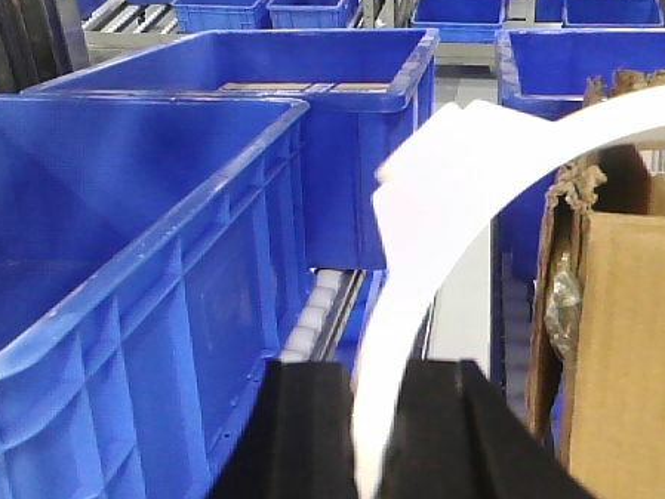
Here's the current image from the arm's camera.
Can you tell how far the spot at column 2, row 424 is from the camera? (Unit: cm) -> 24.6 centimetres
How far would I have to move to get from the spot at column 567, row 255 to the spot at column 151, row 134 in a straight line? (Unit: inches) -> 15.9 inches
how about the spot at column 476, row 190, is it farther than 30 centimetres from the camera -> No
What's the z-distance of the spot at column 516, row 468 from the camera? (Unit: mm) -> 83 millimetres
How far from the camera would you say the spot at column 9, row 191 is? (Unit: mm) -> 645 millimetres
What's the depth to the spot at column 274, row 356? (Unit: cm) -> 52.0 centimetres
